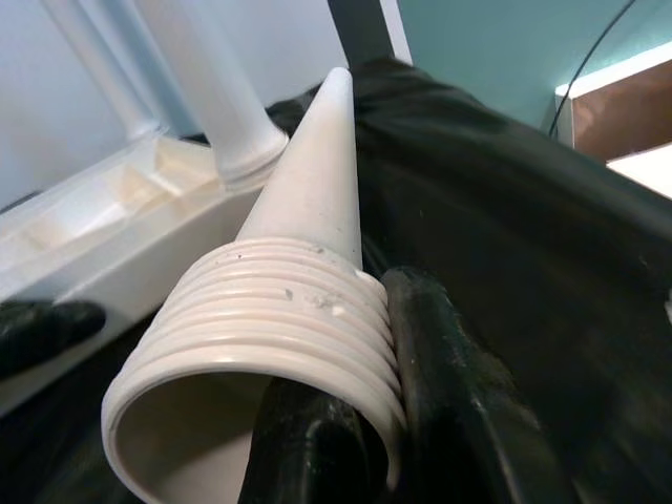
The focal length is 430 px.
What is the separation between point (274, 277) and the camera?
0.223 feet

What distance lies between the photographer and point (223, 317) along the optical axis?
6.1cm

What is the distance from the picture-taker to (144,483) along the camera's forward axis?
0.067m

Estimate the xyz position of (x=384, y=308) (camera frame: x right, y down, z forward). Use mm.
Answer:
(9, 11, 75)

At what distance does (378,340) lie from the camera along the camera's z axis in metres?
0.066

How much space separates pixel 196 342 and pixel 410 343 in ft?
0.101

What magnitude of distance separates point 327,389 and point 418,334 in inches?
0.65

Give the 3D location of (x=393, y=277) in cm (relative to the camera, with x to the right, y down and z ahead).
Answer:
(1.1, 0.6, 8.0)

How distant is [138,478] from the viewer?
67 mm

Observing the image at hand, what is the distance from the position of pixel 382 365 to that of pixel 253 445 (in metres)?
0.021

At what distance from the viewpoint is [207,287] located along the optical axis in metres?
0.068

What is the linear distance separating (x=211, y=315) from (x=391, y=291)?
32 mm

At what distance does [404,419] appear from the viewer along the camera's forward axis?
61mm

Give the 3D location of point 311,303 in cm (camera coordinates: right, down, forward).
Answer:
(-0.4, 0.9, 6.4)

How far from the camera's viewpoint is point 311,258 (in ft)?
0.243

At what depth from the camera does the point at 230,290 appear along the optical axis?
0.214 feet
